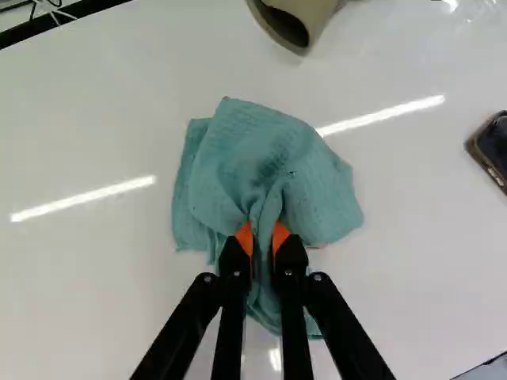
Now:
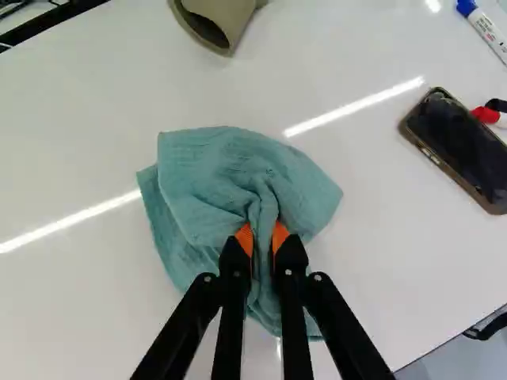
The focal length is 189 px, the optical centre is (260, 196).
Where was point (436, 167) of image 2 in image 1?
[498, 188]
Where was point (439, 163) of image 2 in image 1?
[502, 185]
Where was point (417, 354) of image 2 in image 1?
[465, 366]
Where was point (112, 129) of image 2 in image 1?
[185, 115]
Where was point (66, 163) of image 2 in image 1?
[137, 143]
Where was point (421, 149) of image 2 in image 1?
[487, 168]
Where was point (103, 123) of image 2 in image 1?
[176, 108]
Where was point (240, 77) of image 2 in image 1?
[313, 78]
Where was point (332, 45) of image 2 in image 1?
[405, 57]
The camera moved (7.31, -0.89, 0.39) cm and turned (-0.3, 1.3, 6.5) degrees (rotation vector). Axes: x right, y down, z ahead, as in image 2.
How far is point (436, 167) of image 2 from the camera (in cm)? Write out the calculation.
In image 1: (498, 188)
Lens distortion: too large to triangulate
Depth ≈ 22.6 cm
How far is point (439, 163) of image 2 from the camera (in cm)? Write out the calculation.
In image 1: (502, 185)
Lens distortion: too large to triangulate
Depth ≈ 22.1 cm
